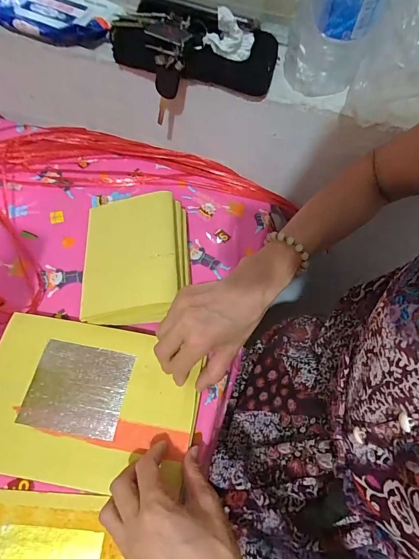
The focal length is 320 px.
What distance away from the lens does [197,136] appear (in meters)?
0.496

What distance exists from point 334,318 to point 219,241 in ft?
0.618

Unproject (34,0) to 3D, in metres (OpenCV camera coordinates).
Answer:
(-0.236, -0.375, 0.454)

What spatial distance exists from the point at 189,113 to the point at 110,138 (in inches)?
6.01

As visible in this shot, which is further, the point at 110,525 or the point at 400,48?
the point at 400,48

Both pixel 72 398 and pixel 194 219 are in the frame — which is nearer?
pixel 72 398

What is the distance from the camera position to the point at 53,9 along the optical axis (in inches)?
17.55

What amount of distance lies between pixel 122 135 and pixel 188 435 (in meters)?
0.463

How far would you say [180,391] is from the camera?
34.4 cm

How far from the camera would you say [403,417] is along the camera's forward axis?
0.707 ft

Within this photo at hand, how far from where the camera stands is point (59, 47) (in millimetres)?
451

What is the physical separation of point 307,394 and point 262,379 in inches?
2.99

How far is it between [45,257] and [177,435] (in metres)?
0.292

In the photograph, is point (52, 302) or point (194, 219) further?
point (194, 219)

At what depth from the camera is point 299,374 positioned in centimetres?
41.3

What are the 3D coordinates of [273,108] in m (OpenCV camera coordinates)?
(0.081, -0.216, 0.419)

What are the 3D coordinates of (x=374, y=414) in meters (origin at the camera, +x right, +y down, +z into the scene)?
(0.128, 0.104, 0.245)

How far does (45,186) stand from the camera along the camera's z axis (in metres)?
0.506

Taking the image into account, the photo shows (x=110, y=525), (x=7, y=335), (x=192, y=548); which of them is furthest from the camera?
(x=7, y=335)

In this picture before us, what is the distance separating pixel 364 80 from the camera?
34.9 cm

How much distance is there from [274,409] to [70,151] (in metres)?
0.494

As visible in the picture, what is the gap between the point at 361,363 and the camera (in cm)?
26.7

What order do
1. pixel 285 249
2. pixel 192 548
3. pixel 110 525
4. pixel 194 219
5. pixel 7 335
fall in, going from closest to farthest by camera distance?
pixel 192 548, pixel 110 525, pixel 285 249, pixel 7 335, pixel 194 219
